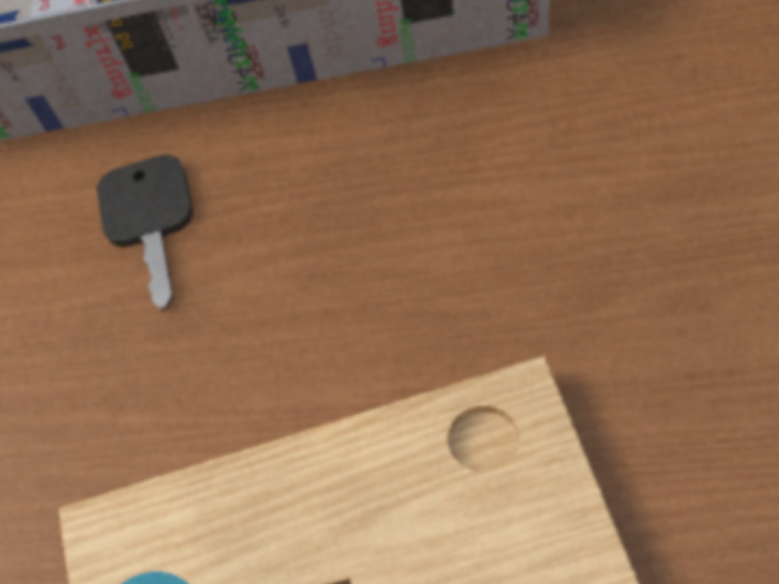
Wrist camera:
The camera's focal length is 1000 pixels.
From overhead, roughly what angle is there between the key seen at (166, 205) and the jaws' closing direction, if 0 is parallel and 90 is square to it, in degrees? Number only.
77
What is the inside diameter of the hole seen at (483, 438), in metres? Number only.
0.017
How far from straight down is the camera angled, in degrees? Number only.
31
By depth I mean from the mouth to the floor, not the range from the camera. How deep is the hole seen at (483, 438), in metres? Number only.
0.004
